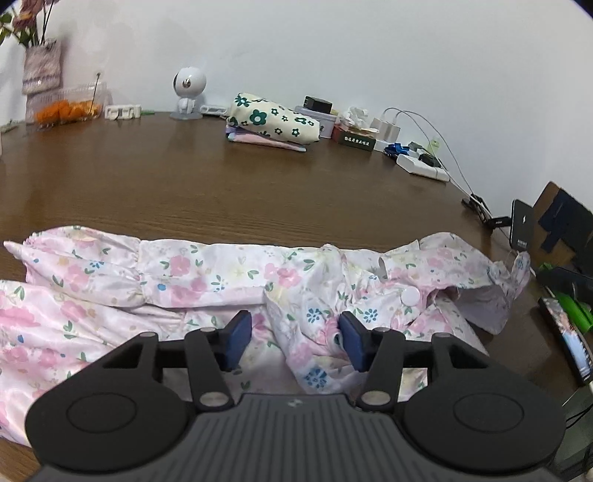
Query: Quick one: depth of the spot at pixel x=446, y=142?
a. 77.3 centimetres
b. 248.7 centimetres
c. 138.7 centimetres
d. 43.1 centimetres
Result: a. 77.3 centimetres
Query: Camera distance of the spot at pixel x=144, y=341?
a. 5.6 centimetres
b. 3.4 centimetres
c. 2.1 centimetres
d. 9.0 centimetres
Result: d. 9.0 centimetres
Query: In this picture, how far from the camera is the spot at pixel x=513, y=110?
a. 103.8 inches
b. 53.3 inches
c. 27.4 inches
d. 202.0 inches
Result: c. 27.4 inches
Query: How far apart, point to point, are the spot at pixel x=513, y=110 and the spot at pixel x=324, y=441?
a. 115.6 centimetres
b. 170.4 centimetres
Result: a. 115.6 centimetres
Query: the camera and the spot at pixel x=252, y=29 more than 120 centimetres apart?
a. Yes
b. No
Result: b. No
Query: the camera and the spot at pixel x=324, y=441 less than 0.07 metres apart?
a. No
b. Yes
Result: b. Yes
